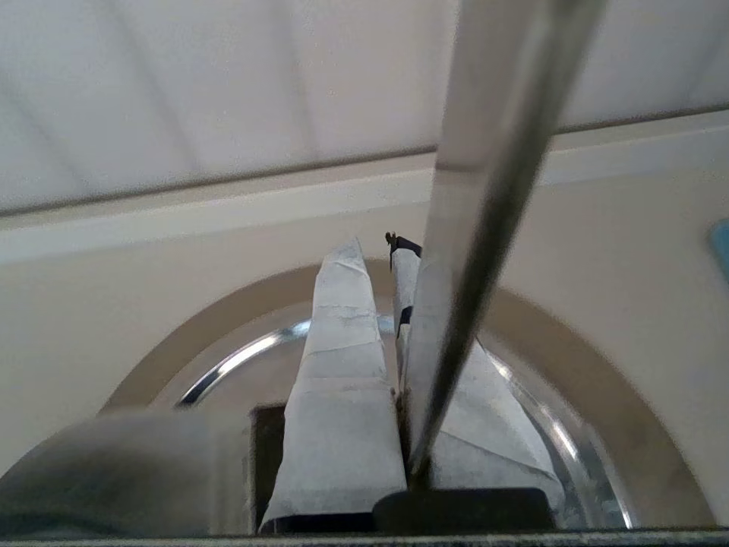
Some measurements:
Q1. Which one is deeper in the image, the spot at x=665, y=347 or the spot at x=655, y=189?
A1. The spot at x=655, y=189

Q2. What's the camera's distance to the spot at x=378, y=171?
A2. 11.6 inches

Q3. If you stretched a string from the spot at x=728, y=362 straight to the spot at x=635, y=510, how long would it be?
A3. 3.7 inches

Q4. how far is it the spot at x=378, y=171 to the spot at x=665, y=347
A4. 7.2 inches

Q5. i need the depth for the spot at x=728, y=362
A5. 10.1 inches

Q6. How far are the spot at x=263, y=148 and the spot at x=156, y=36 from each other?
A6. 3.5 inches

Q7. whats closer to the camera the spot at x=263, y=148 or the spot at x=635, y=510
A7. The spot at x=635, y=510

